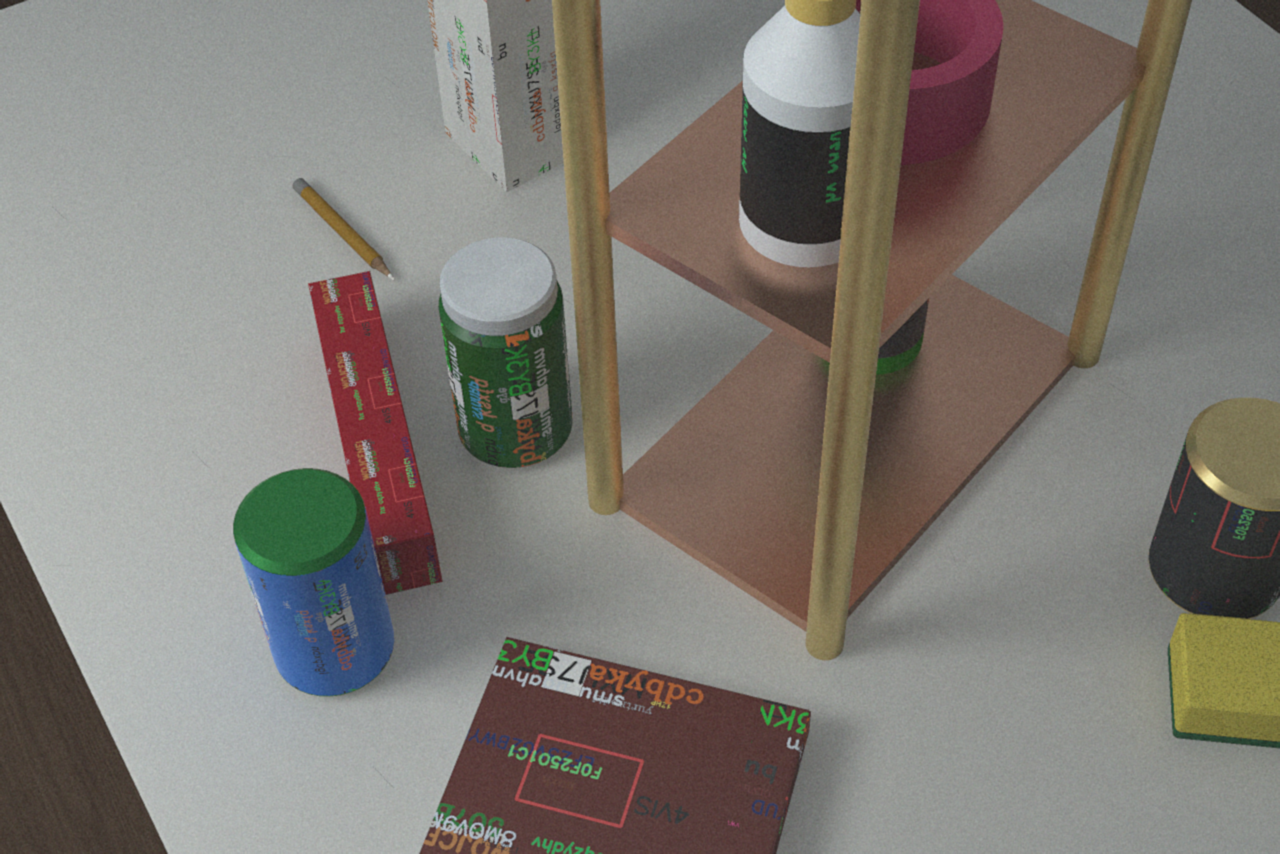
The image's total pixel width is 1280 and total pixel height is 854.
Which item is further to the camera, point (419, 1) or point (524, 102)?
point (419, 1)

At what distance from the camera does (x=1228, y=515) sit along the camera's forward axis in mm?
934

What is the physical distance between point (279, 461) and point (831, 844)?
15.71 inches

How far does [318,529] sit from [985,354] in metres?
0.436

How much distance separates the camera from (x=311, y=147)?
1.265 metres

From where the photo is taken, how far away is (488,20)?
44.12 inches

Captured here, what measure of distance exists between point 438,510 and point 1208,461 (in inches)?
16.81

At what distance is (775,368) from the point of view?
1.116 meters

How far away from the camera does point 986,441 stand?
1076 millimetres

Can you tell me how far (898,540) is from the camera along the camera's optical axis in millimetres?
1033

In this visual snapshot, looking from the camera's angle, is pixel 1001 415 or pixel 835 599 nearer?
pixel 835 599

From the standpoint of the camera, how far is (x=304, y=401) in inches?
44.09

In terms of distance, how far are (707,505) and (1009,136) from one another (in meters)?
0.275

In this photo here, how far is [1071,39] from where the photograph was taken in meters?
0.959

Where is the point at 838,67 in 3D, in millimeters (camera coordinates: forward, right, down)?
(780, 84, -152)

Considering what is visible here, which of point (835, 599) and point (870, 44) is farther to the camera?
point (835, 599)

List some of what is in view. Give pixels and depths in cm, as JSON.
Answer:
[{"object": "pen", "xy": [341, 227], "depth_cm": 120.1}, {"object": "can", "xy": [1223, 513], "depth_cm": 93.5}]

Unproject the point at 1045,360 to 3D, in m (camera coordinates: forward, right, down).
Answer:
(1.115, 0.246, -0.040)
